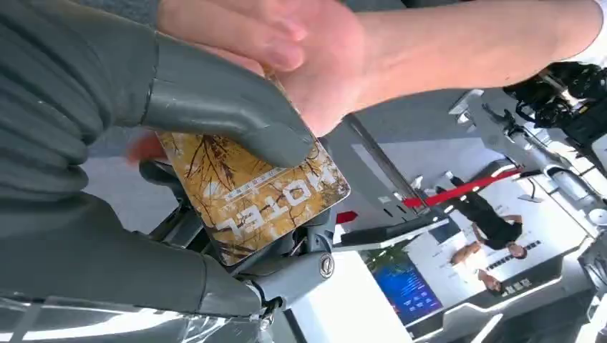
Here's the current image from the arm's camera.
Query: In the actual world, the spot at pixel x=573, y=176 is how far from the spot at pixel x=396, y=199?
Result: 0.93 m
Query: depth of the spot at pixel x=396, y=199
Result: 1.28 m
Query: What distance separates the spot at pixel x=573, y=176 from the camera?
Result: 1.46 m
